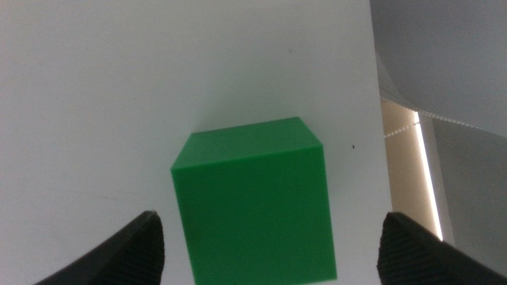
Prompt: How far away from the fingertips is the green cube?
Response: 1.4 centimetres

